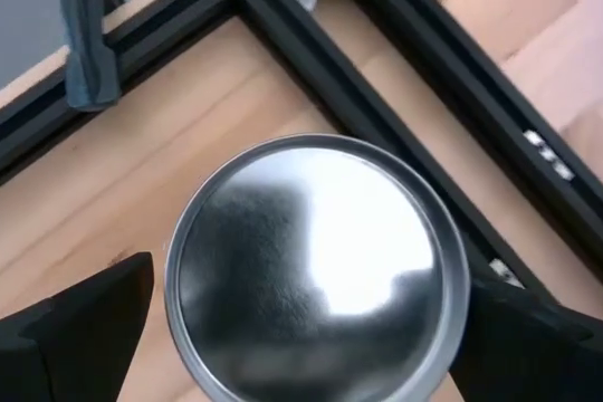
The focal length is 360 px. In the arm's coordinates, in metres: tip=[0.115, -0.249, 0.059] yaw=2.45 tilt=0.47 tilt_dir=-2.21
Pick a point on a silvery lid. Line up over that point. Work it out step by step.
Silvery lid: pixel (316, 262)
Spot straight below the gripper: (288, 265)
Offset right in the picture: about 0.005 m
Offset up in the picture: about 0.002 m
Picture right, in the arm's axes = (cos(yaw), sin(yaw)) = (cos(2.45), sin(2.45)) = (-0.770, 0.638)
Picture up, in the arm's axes = (-sin(yaw), cos(yaw)) = (-0.638, -0.770)
Move = offset right * picture right + offset up * picture up = 0.005 * (-0.770, 0.638) + 0.002 * (-0.638, -0.770) = (-0.005, 0.002) m
Goal = tip + move = (0.115, -0.249) + (-0.005, 0.002) = (0.110, -0.247) m
Length of the move = sqrt((-0.005)^2 + 0.002^2) = 0.005 m
Lined up before the move (within 0.02 m)? 0.005 < 0.02, so yes
